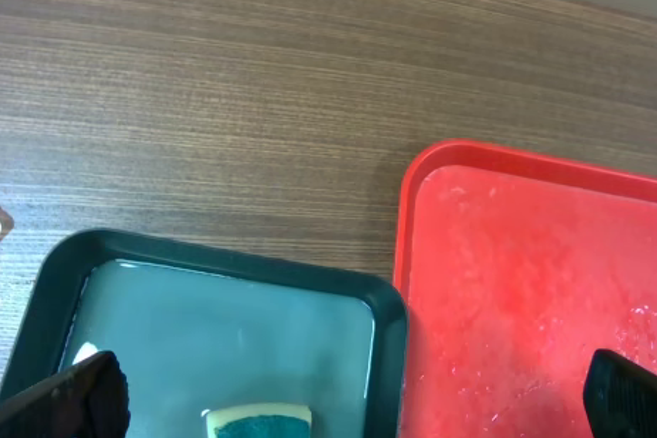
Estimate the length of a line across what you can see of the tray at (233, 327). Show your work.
Physical size ≈ 18.9 cm
Edges: (20, 331), (399, 397)
Size in the image = √((399 - 20)² + (397 - 331)²) = 385 px
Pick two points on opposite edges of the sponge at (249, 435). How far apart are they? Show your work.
Physical size ≈ 5.0 cm
Edges: (208, 435), (309, 435)
Size in the image = 309 - 208 = 101 px
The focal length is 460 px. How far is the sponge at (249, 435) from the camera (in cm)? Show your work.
Distance = focal length × physical size / size in the image = 460 × 5.0 / 101 = 22.8 cm
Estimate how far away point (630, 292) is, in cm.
33.0
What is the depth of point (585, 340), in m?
0.31
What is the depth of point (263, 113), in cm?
31.5
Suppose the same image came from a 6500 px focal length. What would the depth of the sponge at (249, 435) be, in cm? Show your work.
Distance = focal length × physical size / size in the image = 6500 × 5.0 / 101 = 321.8 cm
